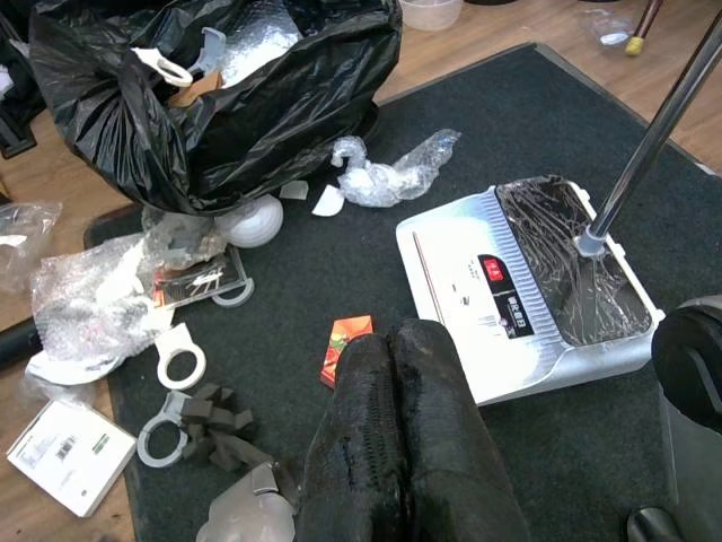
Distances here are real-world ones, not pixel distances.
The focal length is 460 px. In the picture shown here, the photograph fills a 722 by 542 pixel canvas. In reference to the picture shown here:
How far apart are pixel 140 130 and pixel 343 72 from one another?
0.288 meters

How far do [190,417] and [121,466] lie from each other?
4.90 inches

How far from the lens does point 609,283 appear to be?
0.490 metres

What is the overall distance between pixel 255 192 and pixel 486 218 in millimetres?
316

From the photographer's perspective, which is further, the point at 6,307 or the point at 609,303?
the point at 6,307

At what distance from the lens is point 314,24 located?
0.740m

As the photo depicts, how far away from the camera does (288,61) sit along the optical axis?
617 mm

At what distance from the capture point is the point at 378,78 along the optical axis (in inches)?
27.04

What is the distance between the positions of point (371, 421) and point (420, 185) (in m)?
0.655

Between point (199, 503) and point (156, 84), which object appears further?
point (156, 84)

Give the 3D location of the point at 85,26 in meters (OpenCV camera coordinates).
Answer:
(-0.420, -0.371, 0.680)

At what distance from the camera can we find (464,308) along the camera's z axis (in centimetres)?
55.1

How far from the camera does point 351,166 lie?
684 mm

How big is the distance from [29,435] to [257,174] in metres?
0.439

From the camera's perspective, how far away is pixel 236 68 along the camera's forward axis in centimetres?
71.9

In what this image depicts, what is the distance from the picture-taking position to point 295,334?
618 millimetres

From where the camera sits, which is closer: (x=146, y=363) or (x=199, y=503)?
(x=199, y=503)

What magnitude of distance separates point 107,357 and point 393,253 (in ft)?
1.318

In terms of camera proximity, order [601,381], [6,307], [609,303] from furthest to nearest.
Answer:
[6,307]
[601,381]
[609,303]

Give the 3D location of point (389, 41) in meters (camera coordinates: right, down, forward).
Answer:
(0.032, -0.340, 0.665)

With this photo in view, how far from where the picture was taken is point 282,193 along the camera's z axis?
735mm

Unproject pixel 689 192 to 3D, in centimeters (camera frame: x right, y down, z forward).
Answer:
(48.7, -12.6, 69.5)

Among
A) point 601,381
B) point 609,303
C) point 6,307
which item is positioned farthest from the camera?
point 6,307
